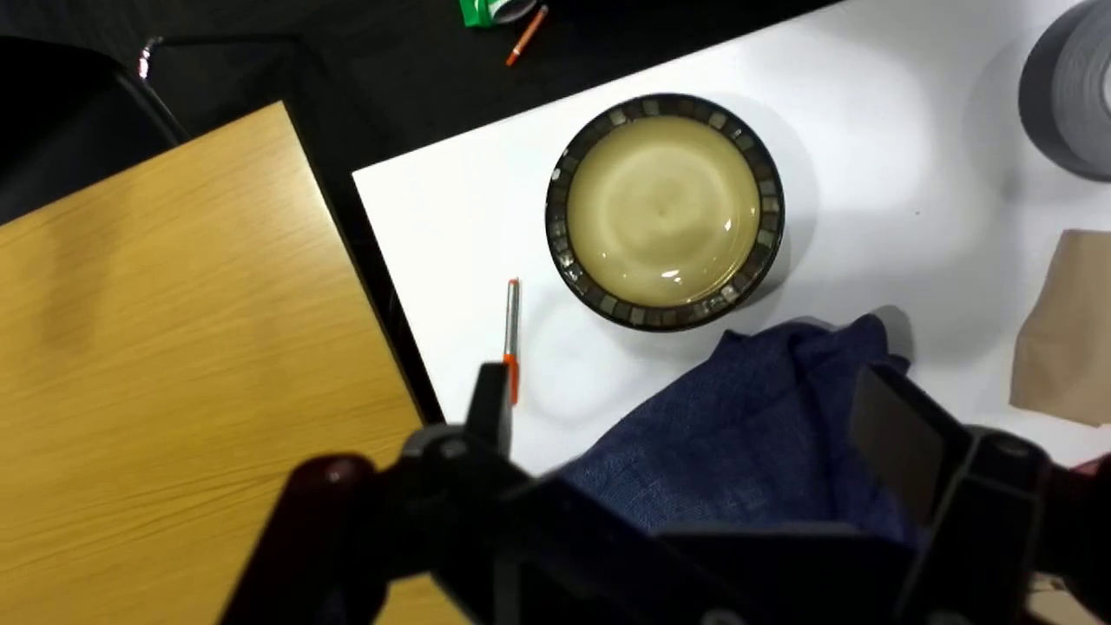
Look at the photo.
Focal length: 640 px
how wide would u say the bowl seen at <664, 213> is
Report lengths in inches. 8.1 in.
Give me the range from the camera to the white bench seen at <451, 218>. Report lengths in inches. 24.4 in.
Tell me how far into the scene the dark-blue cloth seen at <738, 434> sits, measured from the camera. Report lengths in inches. 23.6 in.
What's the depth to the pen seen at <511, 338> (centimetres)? 64.3 cm.
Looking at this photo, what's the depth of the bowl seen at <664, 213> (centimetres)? 58.8 cm.
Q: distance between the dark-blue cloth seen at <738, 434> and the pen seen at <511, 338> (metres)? 0.238 m.
